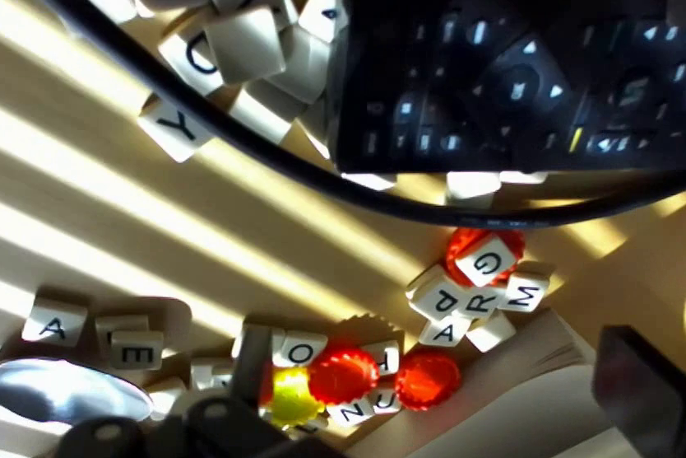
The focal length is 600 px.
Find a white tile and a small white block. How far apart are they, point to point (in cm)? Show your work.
White tile: pixel (487, 257), depth ~ 23.5 cm
Small white block: pixel (55, 320), depth ~ 21.8 cm
Offset in the image plane ~ 16.2 cm
Depth offset = 23.5 - 21.8 = 1.7 cm
Distance = sqrt(offset in the image plane**2 + depth offset**2) = sqrt(16.2**2 + 1.7**2) = 16.3 cm
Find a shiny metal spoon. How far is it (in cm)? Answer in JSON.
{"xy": [44, 389], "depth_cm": 23.1}
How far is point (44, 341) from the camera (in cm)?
22.4
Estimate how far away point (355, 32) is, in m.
0.158
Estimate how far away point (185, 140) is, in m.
0.188
